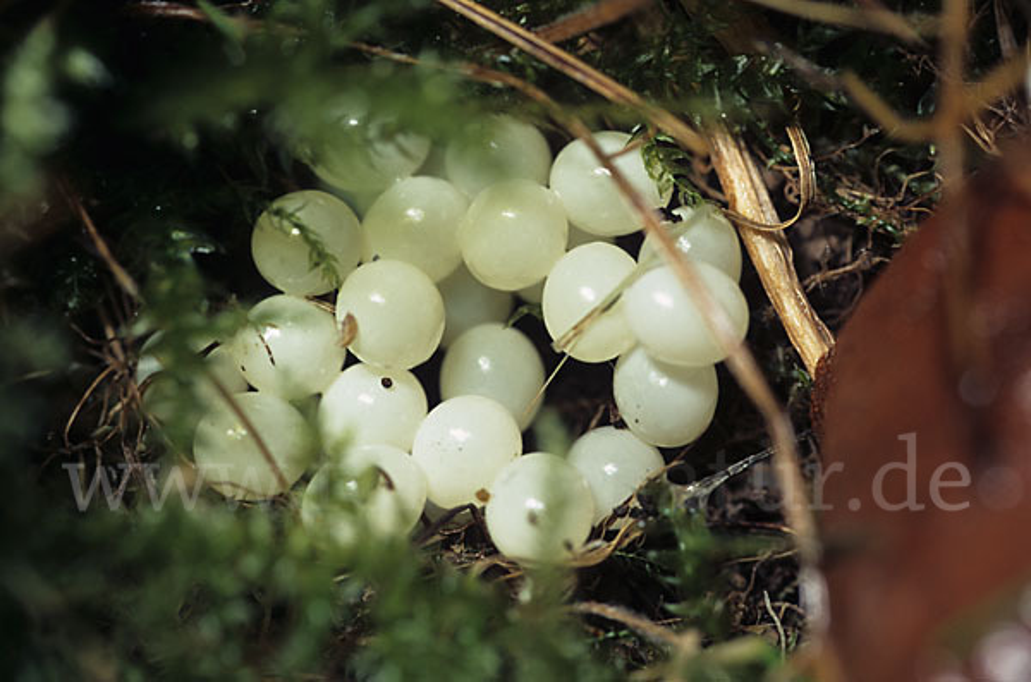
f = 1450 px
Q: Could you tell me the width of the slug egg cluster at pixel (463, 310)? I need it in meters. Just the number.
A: 0.024
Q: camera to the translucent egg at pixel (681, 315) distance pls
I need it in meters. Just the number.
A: 0.054
